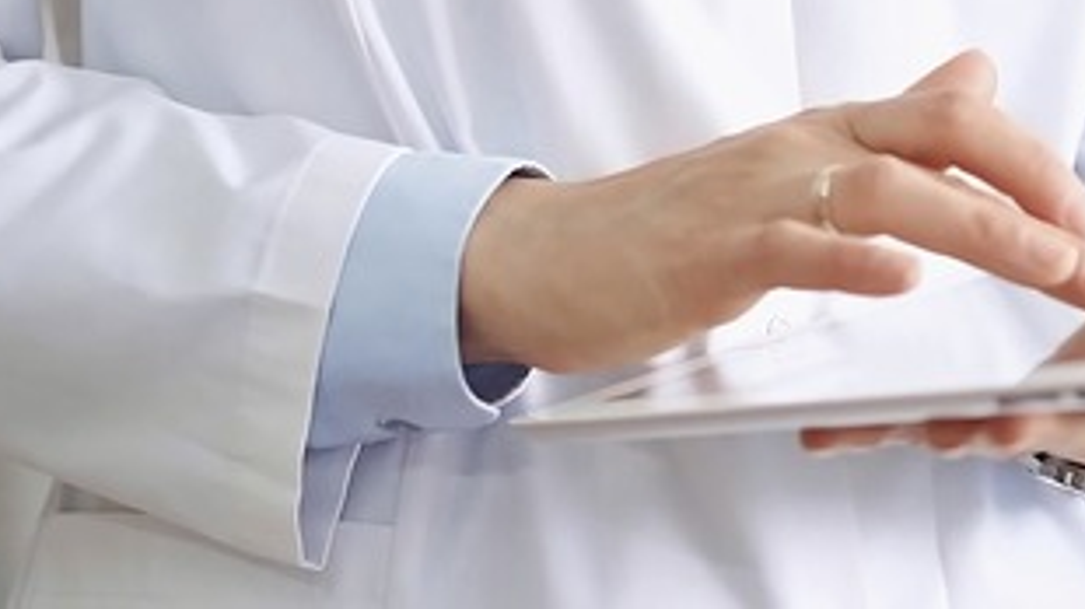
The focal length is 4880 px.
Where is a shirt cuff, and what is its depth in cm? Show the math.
Location: (407, 309)
Opposite edges: (379, 439), (442, 155)
Size in the image = √((442 - 379)² + (439 - 155)²) = 291 px
Physical size ≈ 7.5 cm
Depth = focal length · physical size / size in the image = 4880 · 7.5 / 291 = 125.8 cm
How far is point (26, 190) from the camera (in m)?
1.27
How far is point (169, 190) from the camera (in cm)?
127.0
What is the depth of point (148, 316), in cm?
126.2
